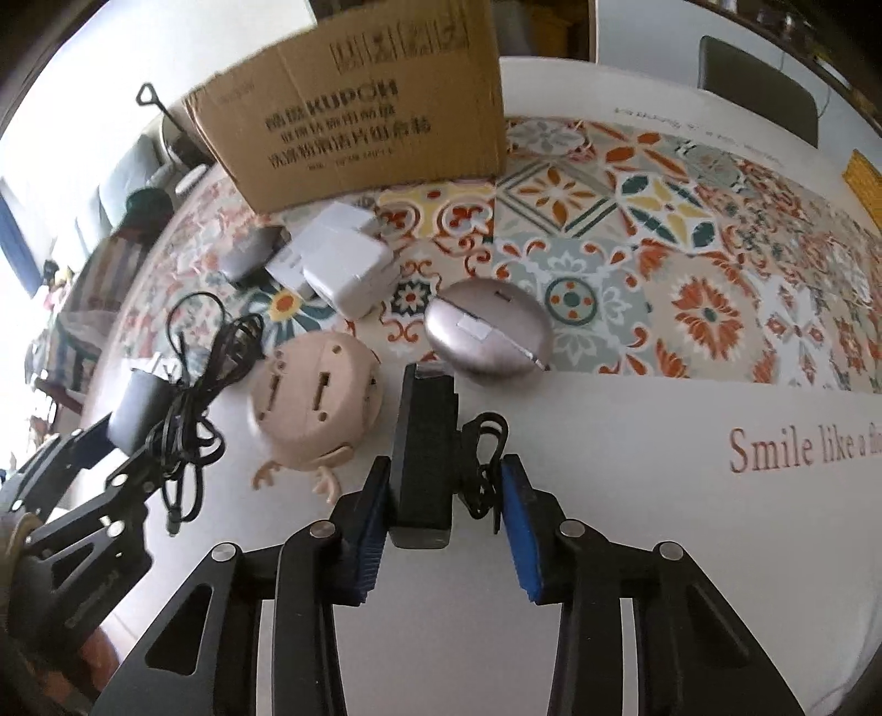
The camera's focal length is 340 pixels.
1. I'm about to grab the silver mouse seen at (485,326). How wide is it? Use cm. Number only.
5.8
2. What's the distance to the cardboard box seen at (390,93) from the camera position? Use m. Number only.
0.159
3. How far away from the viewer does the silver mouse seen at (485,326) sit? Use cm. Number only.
14.3
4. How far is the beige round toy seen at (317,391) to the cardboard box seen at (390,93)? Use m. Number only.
0.192
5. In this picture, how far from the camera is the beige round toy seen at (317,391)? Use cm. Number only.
14.1
